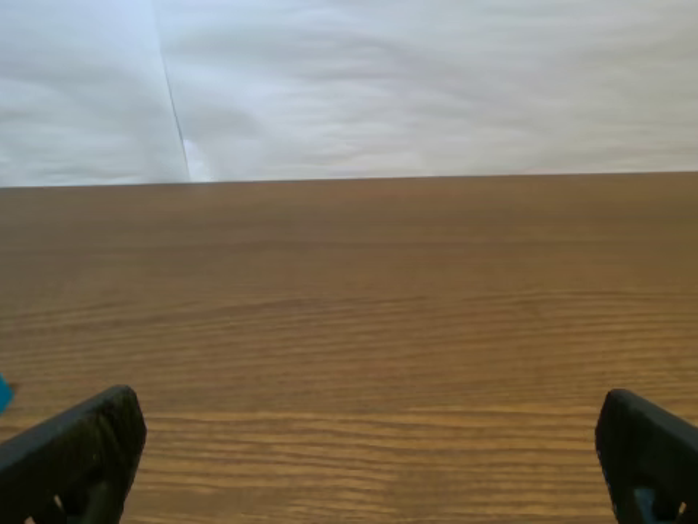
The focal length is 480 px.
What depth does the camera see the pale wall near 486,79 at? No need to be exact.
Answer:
56 centimeters
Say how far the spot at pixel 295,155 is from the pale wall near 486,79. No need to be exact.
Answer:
25 centimeters
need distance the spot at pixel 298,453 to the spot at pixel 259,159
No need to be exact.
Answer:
43 centimeters
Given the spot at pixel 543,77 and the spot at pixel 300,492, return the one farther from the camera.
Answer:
The spot at pixel 543,77
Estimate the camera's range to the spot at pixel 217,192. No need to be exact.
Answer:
61 centimeters
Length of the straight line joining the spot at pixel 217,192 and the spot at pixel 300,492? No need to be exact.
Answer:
43 centimeters
